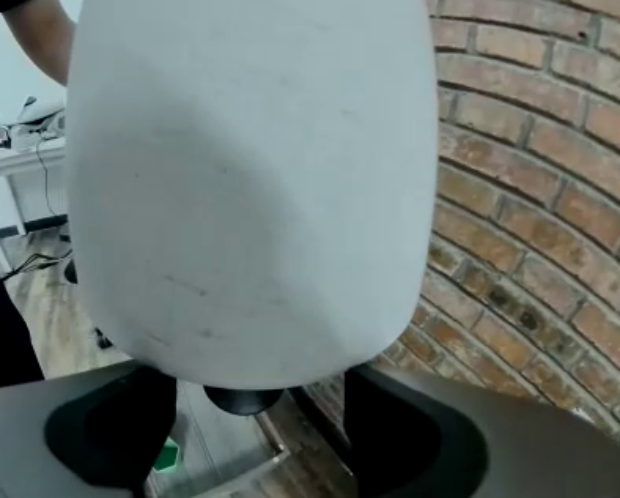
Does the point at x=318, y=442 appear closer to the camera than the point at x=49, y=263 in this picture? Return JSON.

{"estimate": true}

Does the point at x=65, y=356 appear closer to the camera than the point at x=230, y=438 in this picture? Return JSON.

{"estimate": false}

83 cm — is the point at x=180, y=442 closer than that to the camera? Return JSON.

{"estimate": true}

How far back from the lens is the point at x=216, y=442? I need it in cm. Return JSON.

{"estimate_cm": 42.5}

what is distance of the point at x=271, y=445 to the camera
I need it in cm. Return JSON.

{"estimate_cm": 45.7}

